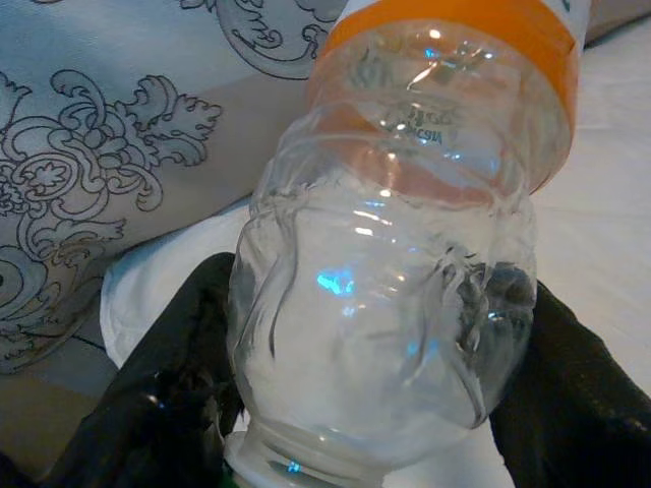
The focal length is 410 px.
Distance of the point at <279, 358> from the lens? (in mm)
67
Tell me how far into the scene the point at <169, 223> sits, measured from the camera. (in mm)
325
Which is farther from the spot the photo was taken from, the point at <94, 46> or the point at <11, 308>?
point at <11, 308>
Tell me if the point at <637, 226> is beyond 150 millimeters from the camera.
yes
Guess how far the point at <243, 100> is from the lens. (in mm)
306
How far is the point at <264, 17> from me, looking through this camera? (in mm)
293
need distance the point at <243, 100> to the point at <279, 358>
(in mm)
275
